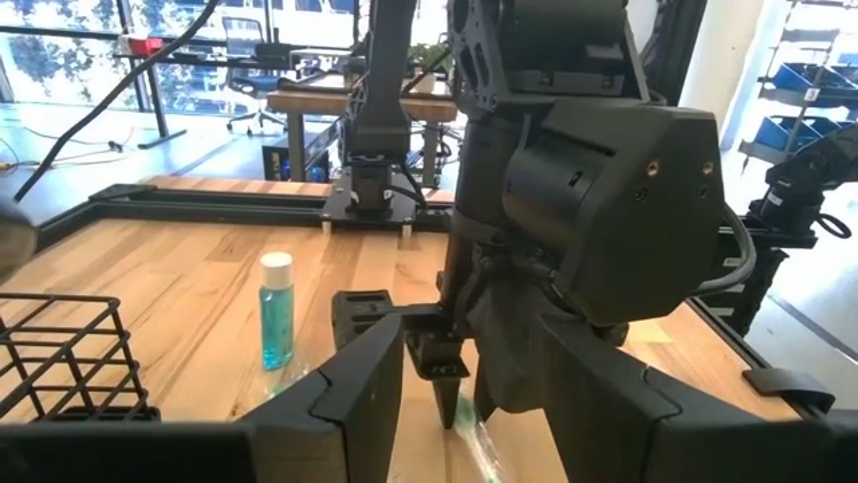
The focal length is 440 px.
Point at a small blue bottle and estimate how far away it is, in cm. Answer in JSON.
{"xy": [275, 293], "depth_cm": 31.5}
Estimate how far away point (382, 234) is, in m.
0.581
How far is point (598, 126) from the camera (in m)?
0.147
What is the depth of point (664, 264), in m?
0.146
